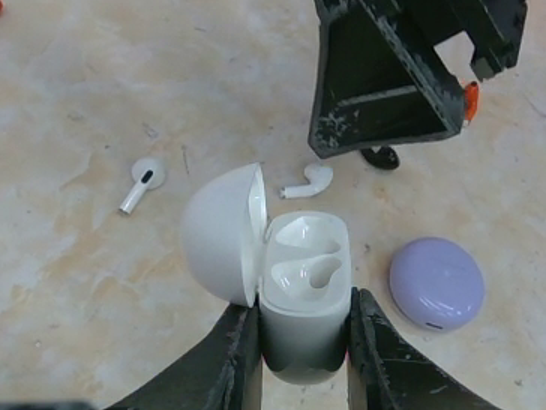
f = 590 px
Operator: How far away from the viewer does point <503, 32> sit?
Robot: Roughly 20.6cm.
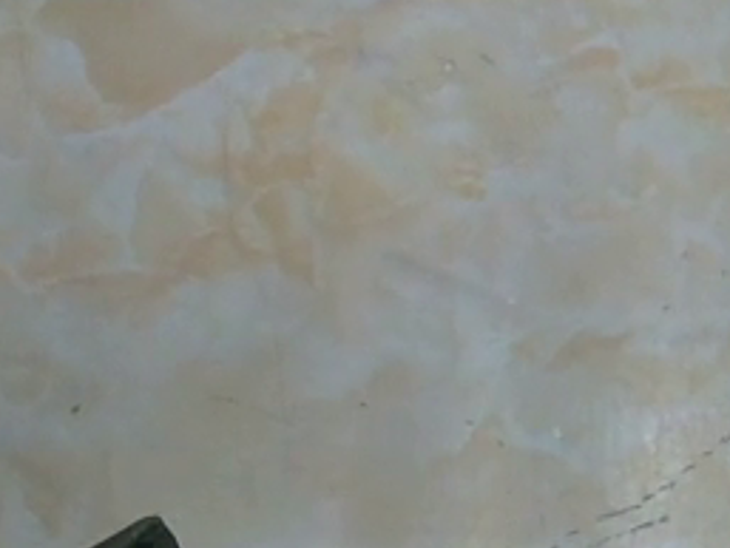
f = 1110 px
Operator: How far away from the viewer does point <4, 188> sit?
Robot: Roughly 25.3cm.
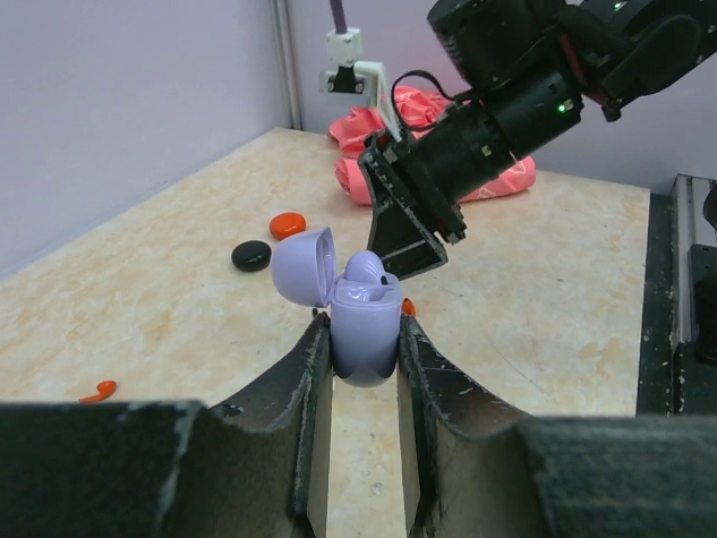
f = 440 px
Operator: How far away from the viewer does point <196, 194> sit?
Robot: Roughly 71.5cm.
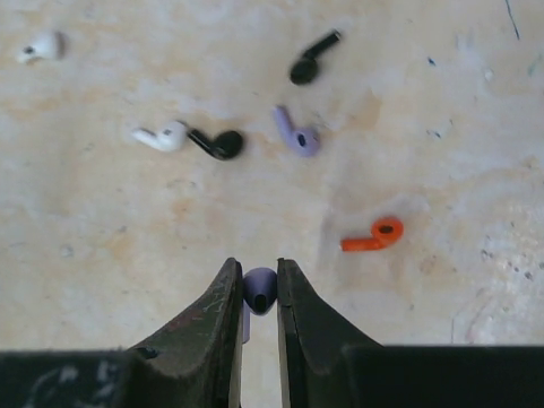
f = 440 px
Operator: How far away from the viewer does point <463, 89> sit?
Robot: Roughly 20.5cm.
